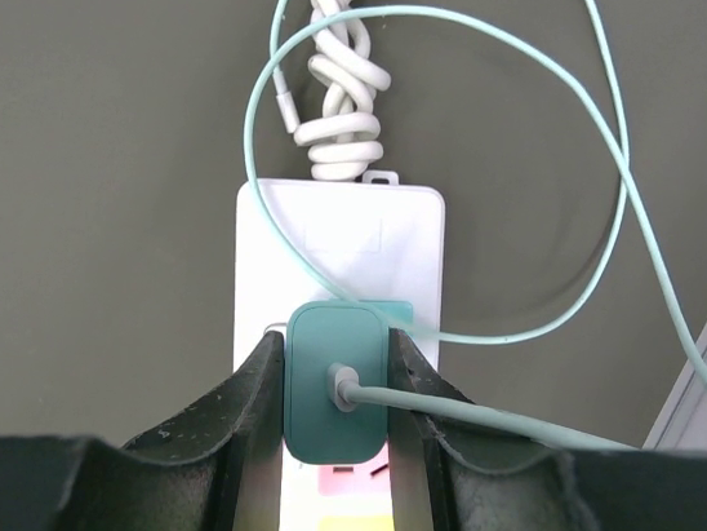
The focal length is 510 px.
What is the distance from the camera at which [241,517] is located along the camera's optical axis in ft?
0.255

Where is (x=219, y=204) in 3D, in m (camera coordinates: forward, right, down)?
(0.211, -0.056, -0.025)

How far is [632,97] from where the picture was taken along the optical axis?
23.0 cm

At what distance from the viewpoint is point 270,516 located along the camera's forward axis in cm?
10.9

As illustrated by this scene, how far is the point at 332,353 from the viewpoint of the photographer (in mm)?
132

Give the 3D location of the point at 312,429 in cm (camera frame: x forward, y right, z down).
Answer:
(12.9, -1.0, 4.2)

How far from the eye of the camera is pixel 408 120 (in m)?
0.218

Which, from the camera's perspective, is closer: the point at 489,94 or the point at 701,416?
the point at 489,94

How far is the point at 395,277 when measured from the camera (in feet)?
0.622

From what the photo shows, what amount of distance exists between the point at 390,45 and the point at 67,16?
13.1 cm

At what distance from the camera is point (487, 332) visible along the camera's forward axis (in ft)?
0.741

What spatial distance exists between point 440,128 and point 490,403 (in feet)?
0.408

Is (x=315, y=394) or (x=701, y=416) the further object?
(x=701, y=416)

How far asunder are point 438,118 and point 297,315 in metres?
0.127

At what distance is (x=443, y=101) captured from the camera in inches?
8.65

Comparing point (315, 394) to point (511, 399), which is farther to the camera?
point (511, 399)

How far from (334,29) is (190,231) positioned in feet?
0.323

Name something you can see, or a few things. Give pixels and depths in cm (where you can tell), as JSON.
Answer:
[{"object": "pink socket", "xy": [356, 477], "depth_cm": 19.2}, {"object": "teal plug", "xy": [337, 401], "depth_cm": 12.3}, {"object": "coiled white cable", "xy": [343, 84]}, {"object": "white power strip", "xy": [338, 240], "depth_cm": 18.8}]
